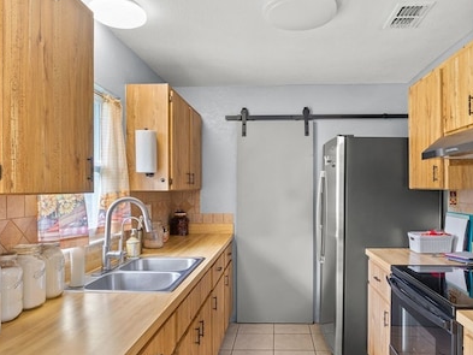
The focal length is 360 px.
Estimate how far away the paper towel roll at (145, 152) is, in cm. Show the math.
Edges: (146, 129), (146, 175)
Physical span: about 32.1 cm
Span in the image = 175 - 129 = 46 px
Distance from the camera = focal length * physical span / span in the image = 360 * 32.1 / 46 = 251.2 cm
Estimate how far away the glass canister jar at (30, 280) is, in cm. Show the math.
Edges: (28, 244), (37, 307)
Physical span: about 24.4 cm
Span in the image = sqrt((37 - 28)^2 + (307 - 244)^2) = 64 px
Distance from the camera = focal length * physical span / span in the image = 360 * 24.4 / 64 = 137.2 cm
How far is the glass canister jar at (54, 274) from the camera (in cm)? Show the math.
Edges: (51, 242), (57, 297)
Physical span: about 23.3 cm
Span in the image = sqrt((57 - 51)^2 + (297 - 242)^2) = 55 px
Distance from the camera = focal length * physical span / span in the image = 360 * 23.3 / 55 = 152.5 cm
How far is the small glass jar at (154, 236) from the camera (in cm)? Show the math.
Edges: (153, 221), (153, 248)
Physical span: about 21.2 cm
Span in the image = 248 - 221 = 27 px
Distance from the camera = focal length * physical span / span in the image = 360 * 21.2 / 27 = 282.7 cm
